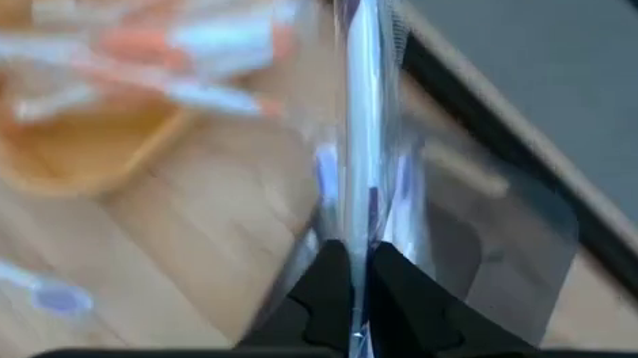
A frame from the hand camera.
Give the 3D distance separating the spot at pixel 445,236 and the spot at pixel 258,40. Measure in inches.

7.2

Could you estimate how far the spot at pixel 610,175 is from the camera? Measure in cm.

114.0

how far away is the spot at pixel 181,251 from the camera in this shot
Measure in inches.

11.2

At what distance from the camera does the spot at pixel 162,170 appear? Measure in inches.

11.5

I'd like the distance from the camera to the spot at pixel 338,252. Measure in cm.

9.8

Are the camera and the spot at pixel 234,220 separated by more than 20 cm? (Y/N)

Y

